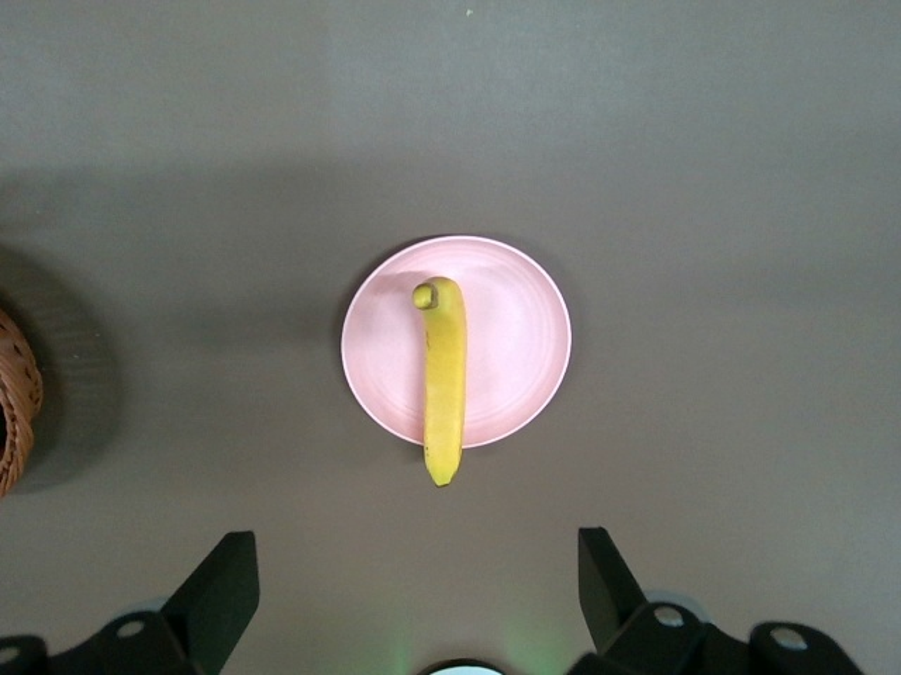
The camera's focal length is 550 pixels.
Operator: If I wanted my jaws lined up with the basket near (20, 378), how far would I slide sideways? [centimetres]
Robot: 31.2 centimetres to the left
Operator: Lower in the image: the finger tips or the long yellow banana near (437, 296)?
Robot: the finger tips
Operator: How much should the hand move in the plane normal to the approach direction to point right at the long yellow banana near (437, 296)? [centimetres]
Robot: 0.1 centimetres to the right; 6.4 centimetres up
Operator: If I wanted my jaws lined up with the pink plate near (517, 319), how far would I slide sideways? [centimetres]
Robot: 7.0 centimetres to the right
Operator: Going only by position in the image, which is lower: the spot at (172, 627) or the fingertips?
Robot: the spot at (172, 627)
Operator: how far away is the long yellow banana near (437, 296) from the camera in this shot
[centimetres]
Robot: 38.9 centimetres
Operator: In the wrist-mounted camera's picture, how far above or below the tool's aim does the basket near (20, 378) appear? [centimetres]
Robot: 0.2 centimetres up
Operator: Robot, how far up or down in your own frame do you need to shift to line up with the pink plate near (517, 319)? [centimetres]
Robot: 4.0 centimetres up
